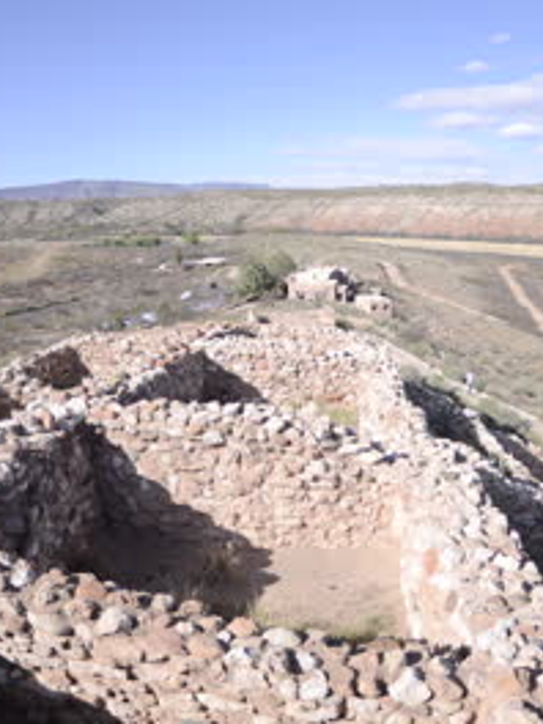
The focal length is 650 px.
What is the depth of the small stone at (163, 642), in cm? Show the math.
Edge pixels: (143, 643), (183, 643)
Actual size ≈ 22.1 cm
Size in pixels = 183 − 143 = 40 px
Distance = focal length × actual size / size in pixels = 650 × 22.1 / 40 = 359.1 cm
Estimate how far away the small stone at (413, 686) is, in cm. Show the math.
Edge pixels: (401, 670), (424, 703)
Actual size ≈ 20.5 cm
Size in pixels = √((424 − 401)² + (703 − 670)²) = 40 px
Distance = focal length × actual size / size in pixels = 650 × 20.5 / 40 = 333.1 cm
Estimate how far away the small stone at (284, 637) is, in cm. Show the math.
Edge pixels: (263, 633), (302, 642)
Actual size ≈ 22.1 cm
Size in pixels = √((302 − 263)² + (642 − 633)²) = 40 px
Distance = focal length × actual size / size in pixels = 650 × 22.1 / 40 = 359.1 cm
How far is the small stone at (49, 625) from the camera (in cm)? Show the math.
Edge pixels: (27, 622), (72, 625)
Actual size ≈ 26.1 cm
Size in pixels = √((72 − 27)² + (625 − 622)²) = 45 px
Distance = focal length × actual size / size in pixels = 650 × 26.1 / 45 = 377.0 cm
